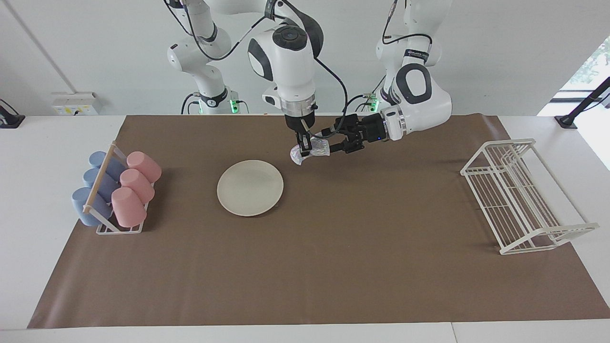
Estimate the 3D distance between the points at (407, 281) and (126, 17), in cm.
176.1
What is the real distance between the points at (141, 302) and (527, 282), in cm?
110.9
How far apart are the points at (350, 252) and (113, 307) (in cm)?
68.2
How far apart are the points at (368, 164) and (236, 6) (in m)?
0.678
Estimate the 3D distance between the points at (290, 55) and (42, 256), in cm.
95.3
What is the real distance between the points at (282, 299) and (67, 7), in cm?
171.3
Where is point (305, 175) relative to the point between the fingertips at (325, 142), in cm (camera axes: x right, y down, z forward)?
-5.6, 9.9, 23.1
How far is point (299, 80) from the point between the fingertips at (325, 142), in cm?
27.2
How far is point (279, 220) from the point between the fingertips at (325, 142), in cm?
30.9
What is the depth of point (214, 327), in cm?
77.4
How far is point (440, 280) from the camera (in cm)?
85.6
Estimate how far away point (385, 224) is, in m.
0.962
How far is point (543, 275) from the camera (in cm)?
87.8
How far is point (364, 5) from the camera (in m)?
1.491
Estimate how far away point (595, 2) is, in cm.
153.2
